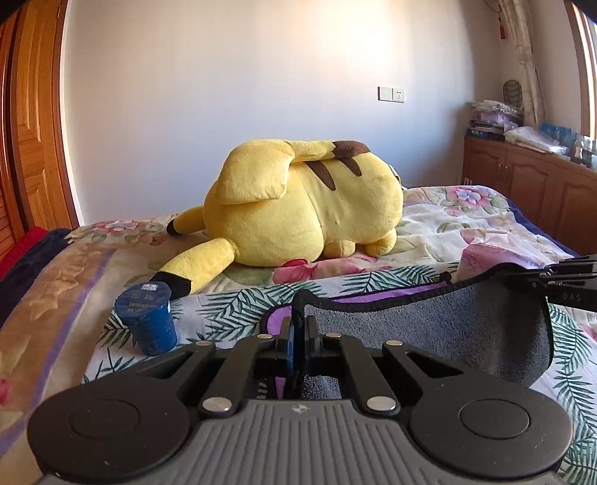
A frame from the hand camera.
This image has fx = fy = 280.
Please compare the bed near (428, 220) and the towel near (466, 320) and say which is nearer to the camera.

The towel

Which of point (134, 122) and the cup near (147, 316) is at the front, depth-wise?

The cup near (147, 316)

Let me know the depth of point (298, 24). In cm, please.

108.9 cm

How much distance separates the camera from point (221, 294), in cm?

38.5 cm

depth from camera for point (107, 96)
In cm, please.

104.8 cm

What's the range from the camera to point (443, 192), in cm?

83.6 cm

